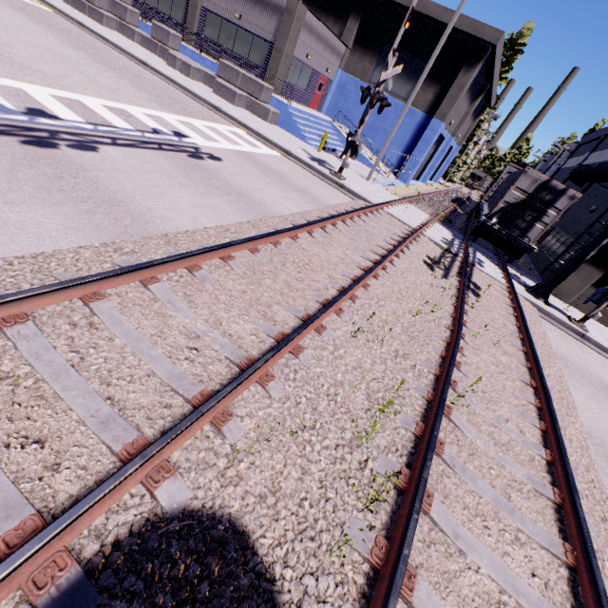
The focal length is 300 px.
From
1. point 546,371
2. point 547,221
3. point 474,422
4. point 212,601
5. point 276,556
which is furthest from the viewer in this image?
point 547,221

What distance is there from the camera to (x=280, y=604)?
2.27 m

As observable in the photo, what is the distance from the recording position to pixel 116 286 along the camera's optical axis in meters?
3.80

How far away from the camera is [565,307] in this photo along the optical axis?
14.3m

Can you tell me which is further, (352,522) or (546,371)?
(546,371)

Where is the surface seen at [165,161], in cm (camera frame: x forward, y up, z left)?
(823, 385, 374)

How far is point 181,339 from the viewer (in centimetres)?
369

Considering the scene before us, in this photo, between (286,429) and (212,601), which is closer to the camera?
(212,601)

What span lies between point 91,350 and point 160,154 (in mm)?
7337

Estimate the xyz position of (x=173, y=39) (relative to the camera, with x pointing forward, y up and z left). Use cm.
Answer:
(2097, 1825, 901)

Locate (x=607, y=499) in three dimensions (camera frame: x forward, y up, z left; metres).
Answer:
(5.04, -3.24, -5.03)

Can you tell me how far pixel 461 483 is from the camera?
3861mm

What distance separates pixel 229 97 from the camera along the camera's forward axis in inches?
747

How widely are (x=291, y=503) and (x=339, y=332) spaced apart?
277 centimetres

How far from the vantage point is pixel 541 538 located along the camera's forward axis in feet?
12.1

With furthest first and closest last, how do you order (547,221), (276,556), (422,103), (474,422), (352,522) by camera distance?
(422,103), (547,221), (474,422), (352,522), (276,556)

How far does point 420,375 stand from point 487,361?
264cm

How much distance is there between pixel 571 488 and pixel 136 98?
1670 cm

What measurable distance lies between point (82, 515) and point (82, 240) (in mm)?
3951

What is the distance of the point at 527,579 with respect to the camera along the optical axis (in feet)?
10.6

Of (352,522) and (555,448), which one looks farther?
(555,448)

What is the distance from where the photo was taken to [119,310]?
3.63 metres

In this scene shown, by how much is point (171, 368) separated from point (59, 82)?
11.7 meters
